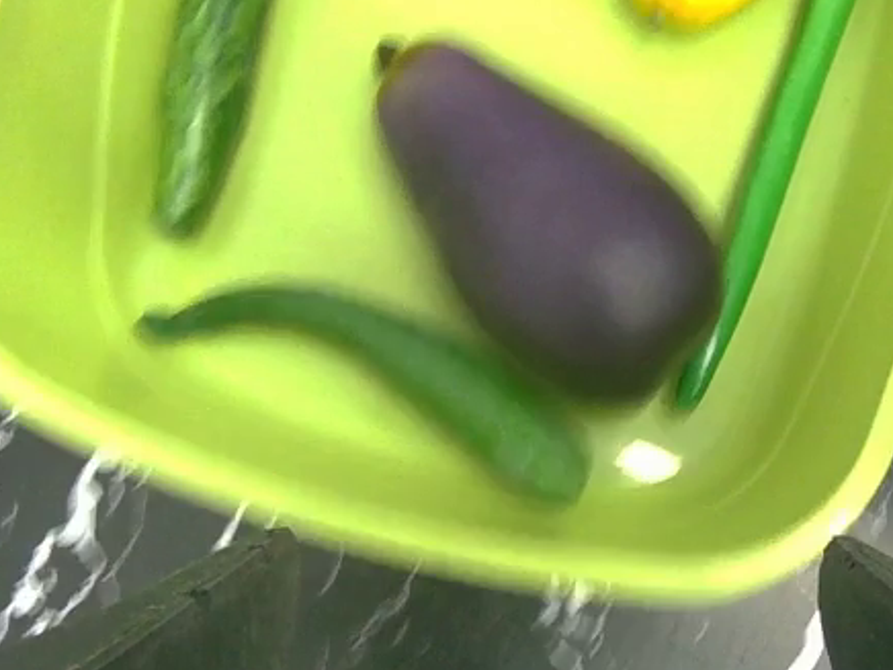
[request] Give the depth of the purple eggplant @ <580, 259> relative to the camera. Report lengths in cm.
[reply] about 24.5 centimetres
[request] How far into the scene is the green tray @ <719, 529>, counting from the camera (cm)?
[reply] about 25.5 centimetres
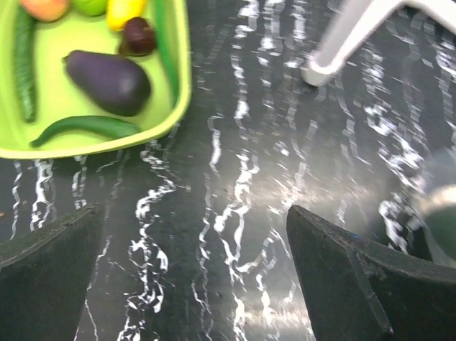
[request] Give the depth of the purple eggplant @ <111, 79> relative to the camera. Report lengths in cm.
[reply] about 38.5 centimetres
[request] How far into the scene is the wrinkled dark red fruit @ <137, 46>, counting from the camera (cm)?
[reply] about 43.1 centimetres
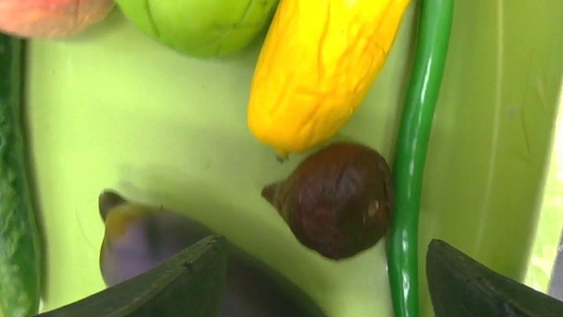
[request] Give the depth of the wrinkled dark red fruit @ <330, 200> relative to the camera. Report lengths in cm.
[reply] about 16.0 centimetres
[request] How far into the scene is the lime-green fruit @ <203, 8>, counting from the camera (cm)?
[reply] about 13.5 centimetres
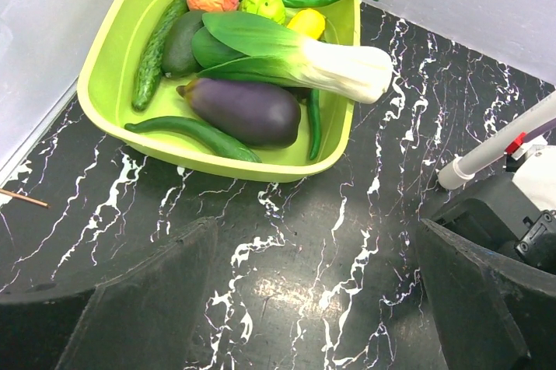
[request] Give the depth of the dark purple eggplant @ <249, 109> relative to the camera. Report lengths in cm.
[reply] about 37.0 centimetres
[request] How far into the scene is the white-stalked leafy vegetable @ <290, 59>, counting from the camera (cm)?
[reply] about 36.8 centimetres
